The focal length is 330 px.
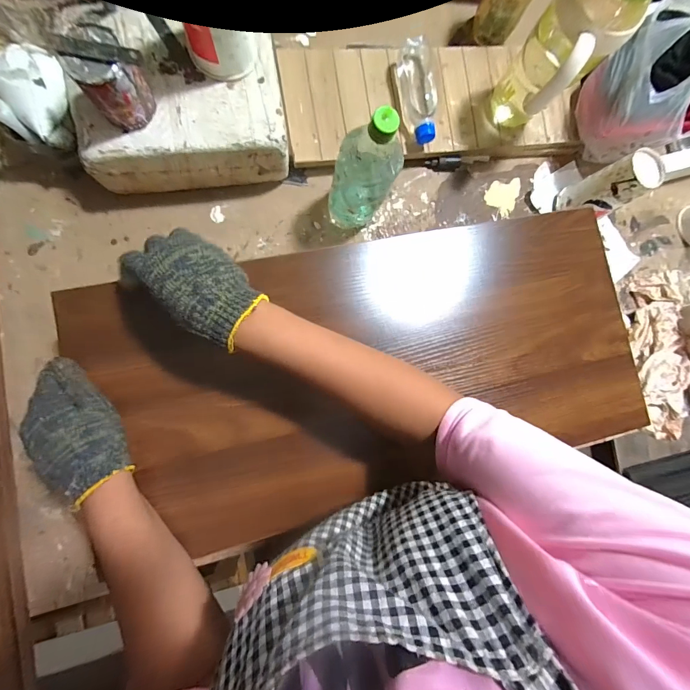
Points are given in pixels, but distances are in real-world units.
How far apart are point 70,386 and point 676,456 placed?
77.99 inches

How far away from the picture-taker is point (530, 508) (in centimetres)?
21.7

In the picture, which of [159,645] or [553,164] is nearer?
[159,645]

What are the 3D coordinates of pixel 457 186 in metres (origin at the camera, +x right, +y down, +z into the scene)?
(0.201, -0.283, 0.590)

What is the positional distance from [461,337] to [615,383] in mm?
230

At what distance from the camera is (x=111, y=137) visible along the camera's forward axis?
414mm

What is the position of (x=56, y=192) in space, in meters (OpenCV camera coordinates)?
(-0.419, -0.221, 0.482)

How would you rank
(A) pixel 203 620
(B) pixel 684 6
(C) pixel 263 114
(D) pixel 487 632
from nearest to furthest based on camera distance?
(D) pixel 487 632 < (A) pixel 203 620 < (C) pixel 263 114 < (B) pixel 684 6

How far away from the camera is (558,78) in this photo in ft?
1.378

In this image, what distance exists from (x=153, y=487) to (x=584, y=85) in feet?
2.970

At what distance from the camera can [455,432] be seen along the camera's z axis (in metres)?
0.287

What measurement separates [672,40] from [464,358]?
1.705 feet

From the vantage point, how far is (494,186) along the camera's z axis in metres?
0.601

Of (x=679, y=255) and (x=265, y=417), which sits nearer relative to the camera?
(x=265, y=417)

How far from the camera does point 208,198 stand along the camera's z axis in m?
0.521

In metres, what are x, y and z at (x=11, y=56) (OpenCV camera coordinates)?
(-0.390, -0.337, 0.387)

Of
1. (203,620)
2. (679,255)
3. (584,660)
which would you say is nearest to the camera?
(584,660)

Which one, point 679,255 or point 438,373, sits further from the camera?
point 679,255

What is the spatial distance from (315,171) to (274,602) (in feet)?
1.839

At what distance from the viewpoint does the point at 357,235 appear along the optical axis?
1.802 feet

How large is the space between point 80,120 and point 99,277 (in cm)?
19.8

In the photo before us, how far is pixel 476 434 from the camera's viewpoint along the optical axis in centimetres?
27.1

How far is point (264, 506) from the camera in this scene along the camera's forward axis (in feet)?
1.290
